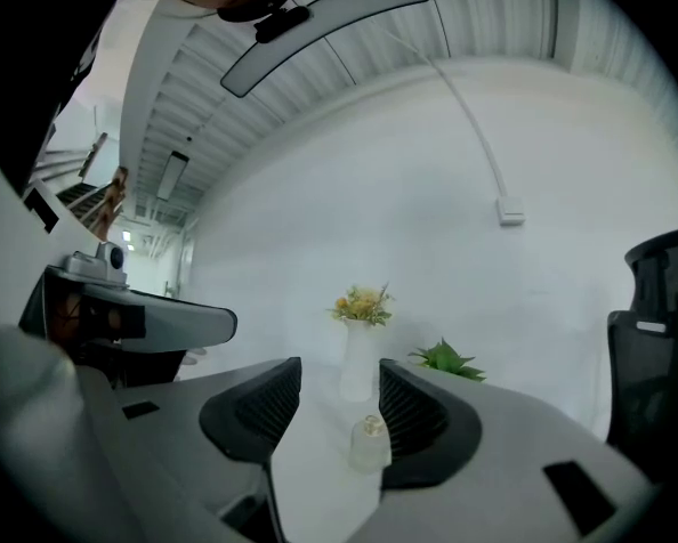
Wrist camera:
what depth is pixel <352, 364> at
43.7 centimeters

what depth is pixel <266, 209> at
108.5 centimeters

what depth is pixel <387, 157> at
67.2 centimeters

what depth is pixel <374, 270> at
63.5 centimeters

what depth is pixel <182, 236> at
256.6 centimeters

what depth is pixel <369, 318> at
43.9 centimeters

